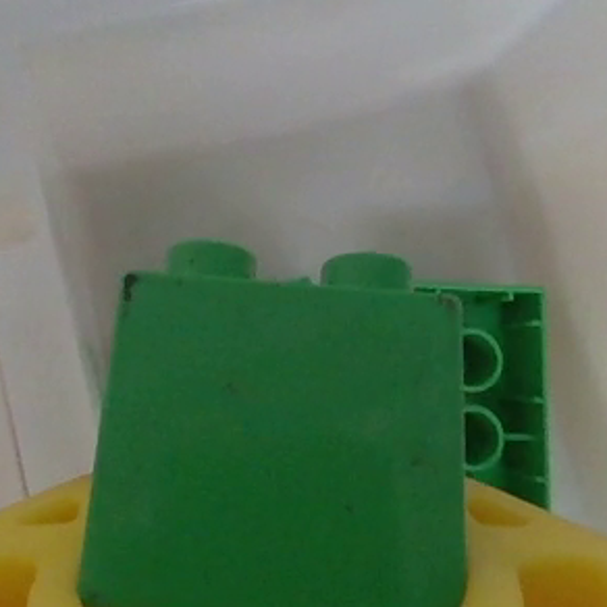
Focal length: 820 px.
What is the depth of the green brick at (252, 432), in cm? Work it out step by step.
Physical size ≈ 3.2 cm
Edge pixels: (103, 422), (460, 447)
Size in the image = √((460 − 103)² + (447 − 422)²) = 358 px
Depth = focal length × physical size / size in the image = 820 × 3.2 / 358 = 7.3 cm
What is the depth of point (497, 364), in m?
0.168
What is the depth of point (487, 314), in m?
0.177
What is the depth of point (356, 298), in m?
0.078
